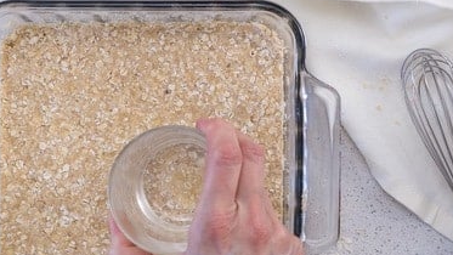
Let me check the distance from the clear drinking glass at (x=158, y=187) to the spot at (x=449, y=203).
7.9in

How far back from the lens is the clear drinking glass?
31.8in

Not the pixel distance, the real one: how far is the spot at (x=46, y=18) from the spot at (x=18, y=224)?
5.5in

For this image, determine the depth of the spot at (x=46, y=18).
32.8in

Is the spot at (x=33, y=244) at less than 50in from the camera?
Yep

If I'm looking through this camera, how far away is the spot at (x=18, y=224)?
32.4in

Checking: how far is the spot at (x=449, y=203) from my camera right now?
33.2in

